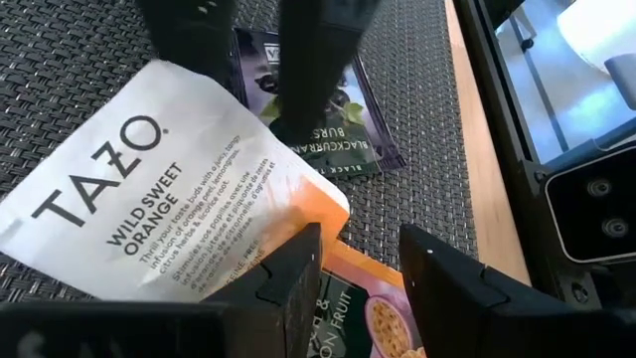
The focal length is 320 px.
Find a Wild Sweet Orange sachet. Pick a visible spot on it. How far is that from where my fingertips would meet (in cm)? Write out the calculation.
Where the fingertips would meet: pixel (350, 239), depth ≈ 11.0 cm
Wild Sweet Orange sachet: pixel (159, 203), depth ≈ 8.6 cm
Ahead = object depth − fingertip depth = 8.6 − 11.0 = -2.4 cm
Right of the fingertips ≈ -5.3 cm
Down from the fingertips ≈ -1.4 cm
Total distance = √(ahead² + right² + down²) = √((-2.4)² + (-5.3)² + (-1.4)²) = 6.0 cm
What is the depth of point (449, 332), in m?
0.070
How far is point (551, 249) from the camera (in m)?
0.143
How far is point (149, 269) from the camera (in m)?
0.080
